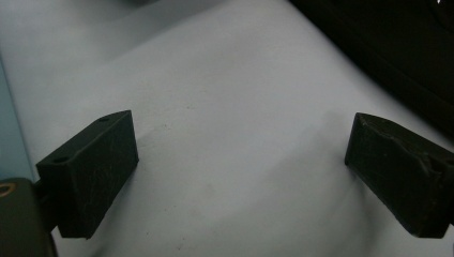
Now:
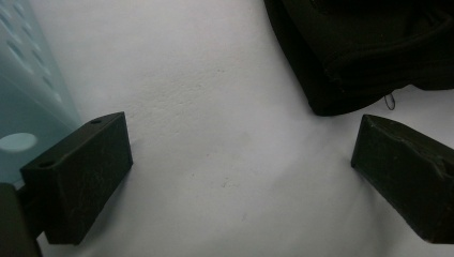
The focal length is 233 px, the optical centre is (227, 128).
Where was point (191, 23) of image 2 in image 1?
[163, 48]
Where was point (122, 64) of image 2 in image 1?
[84, 97]
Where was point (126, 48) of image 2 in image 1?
[91, 78]
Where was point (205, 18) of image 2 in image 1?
[179, 43]
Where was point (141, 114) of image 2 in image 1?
hidden
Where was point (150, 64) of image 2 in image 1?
[114, 98]
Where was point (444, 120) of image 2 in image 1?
hidden
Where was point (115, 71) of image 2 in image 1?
[76, 105]
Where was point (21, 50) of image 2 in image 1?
out of view
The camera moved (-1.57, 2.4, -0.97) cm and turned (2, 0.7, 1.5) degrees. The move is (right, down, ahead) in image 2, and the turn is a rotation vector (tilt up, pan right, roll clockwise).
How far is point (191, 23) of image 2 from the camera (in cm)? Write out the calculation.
In image 1: (163, 48)
Lens distortion: small
Without the rotation = (163, 48) rotated by (-2, -0.7, -1.5) degrees = (159, 58)
Disparity in y = 58 - 23 = 35 px
Pixels from centre = 58 - 128 = -70 px
Depth = (focal length * move down - pixels from centre * move ahead) / disparity = (233 * 2.4 - (-70) * (-0.97)) / 35 = (559.2 - 67.9) / 35 = 491.3 / 35 = 14.0 cm
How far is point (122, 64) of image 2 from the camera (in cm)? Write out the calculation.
In image 1: (84, 97)
Lens distortion: small
Without the rotation = (84, 97) rotated by (-2, -0.7, -1.5) degrees = (80, 109)
Disparity in y = 109 - 64 = 45 px
Pixels from centre = 109 - 128 = -19 px
Depth = (focal length * move down - pixels from centre * move ahead) / disparity = (233 * 2.4 - (-19) * (-0.97)) / 45 = (559.2 - 18.43) / 45 = 540.77 / 45 = 12.0 cm
